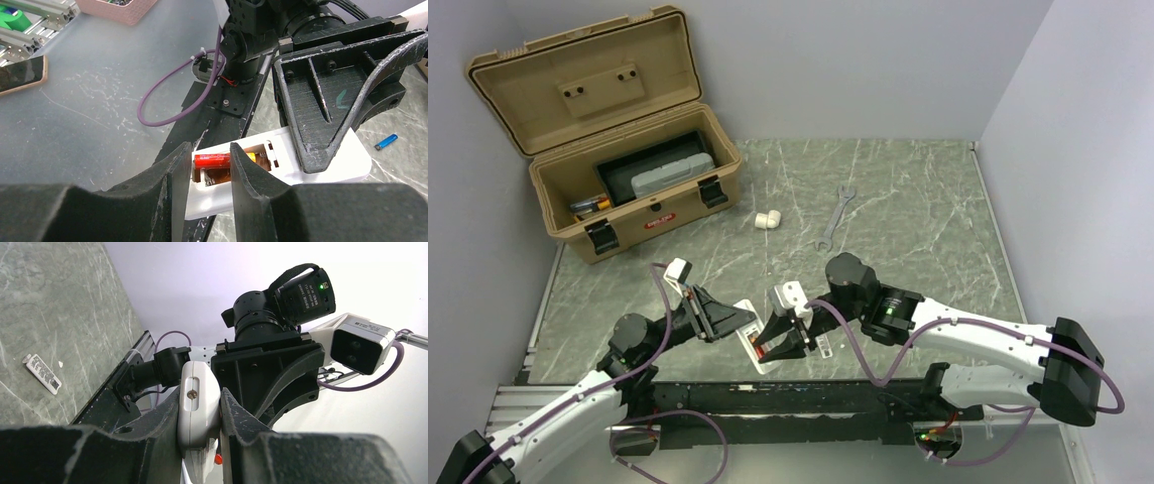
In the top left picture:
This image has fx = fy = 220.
Prompt: Which of the orange-red battery at [214, 160] and the remote at [353, 169] sits nearer to my fingertips?
Response: the orange-red battery

